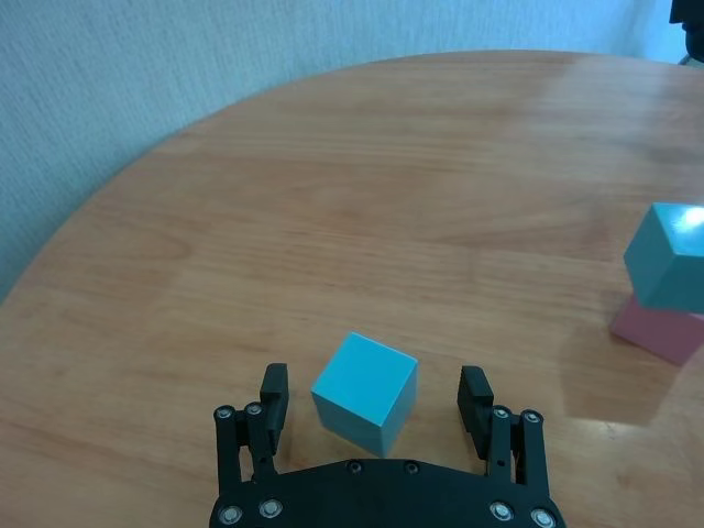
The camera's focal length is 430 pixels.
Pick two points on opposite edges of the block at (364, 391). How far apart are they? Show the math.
Physical size: about 4.1 cm
Edge pixels: (341, 437), (387, 347)
Size in the image = sqrt((387 - 341)^2 + (437 - 347)^2) = 101 px
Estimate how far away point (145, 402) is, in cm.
19.6
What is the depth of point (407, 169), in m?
0.31
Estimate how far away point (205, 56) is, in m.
0.38
